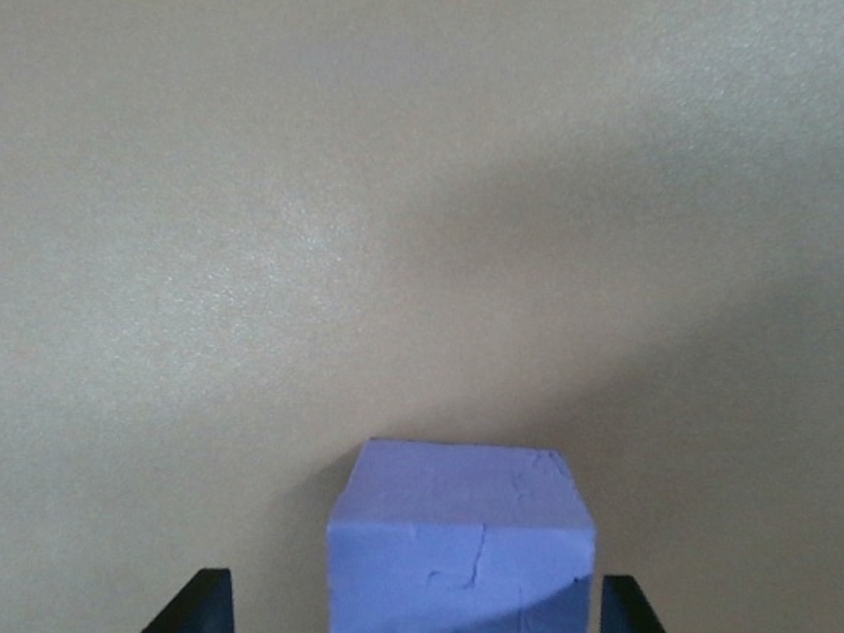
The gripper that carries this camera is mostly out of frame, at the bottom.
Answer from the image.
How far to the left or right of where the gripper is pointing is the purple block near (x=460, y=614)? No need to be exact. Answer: 0.01m to the right
